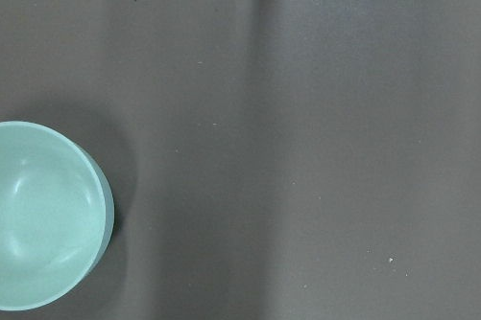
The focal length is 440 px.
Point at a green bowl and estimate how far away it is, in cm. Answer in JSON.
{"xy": [46, 215], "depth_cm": 36.5}
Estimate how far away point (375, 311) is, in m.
0.359
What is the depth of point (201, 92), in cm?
36.9
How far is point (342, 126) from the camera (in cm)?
36.5
